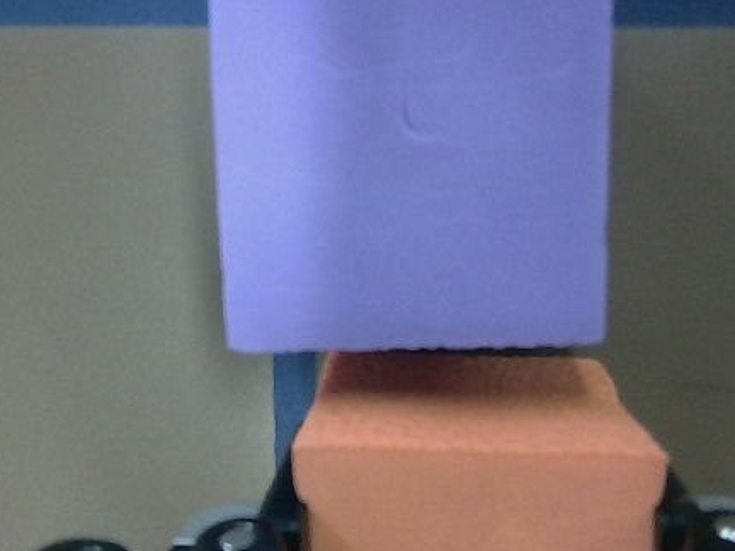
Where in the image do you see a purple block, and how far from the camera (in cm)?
(414, 143), 11.6 centimetres
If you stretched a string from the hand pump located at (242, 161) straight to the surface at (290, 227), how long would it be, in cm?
Not found.
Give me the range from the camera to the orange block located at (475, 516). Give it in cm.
12.1
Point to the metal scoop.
No metal scoop visible.
